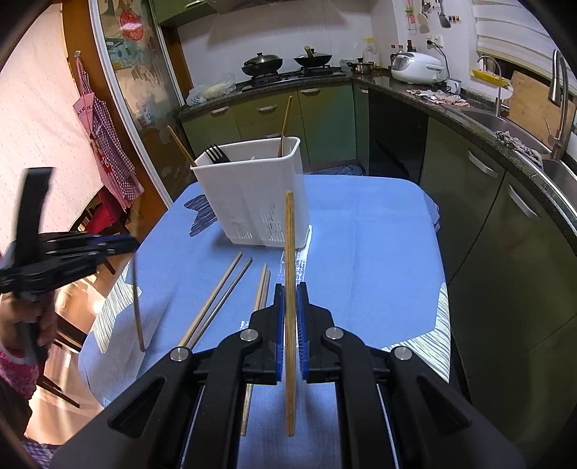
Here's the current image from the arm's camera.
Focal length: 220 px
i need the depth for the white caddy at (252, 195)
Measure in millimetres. roughly 279 mm
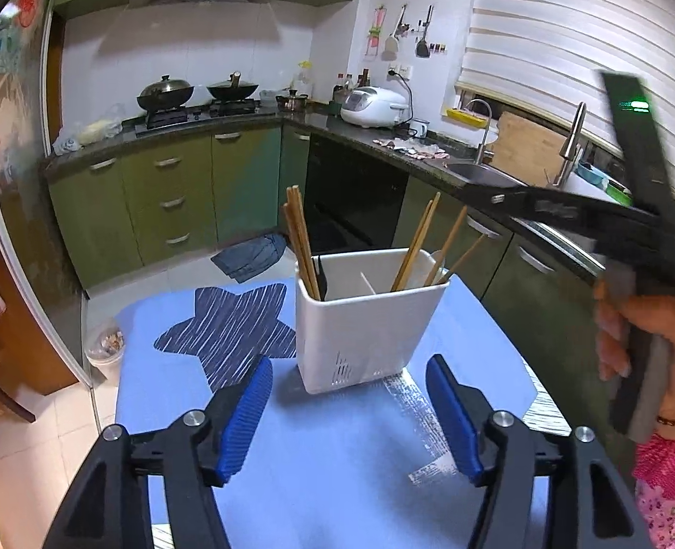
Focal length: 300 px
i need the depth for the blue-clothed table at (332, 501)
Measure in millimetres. roughly 231 mm
